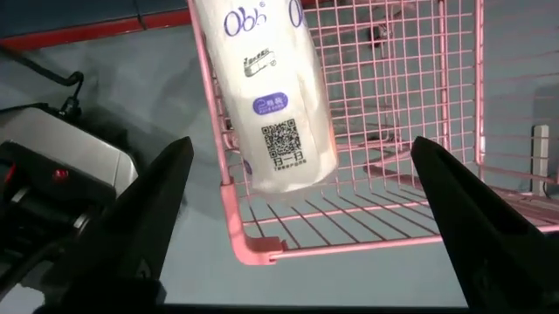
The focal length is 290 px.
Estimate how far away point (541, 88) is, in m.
1.192
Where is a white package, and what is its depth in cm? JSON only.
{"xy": [258, 40], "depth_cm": 19.9}
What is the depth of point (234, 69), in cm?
20.8
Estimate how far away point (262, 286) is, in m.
1.095
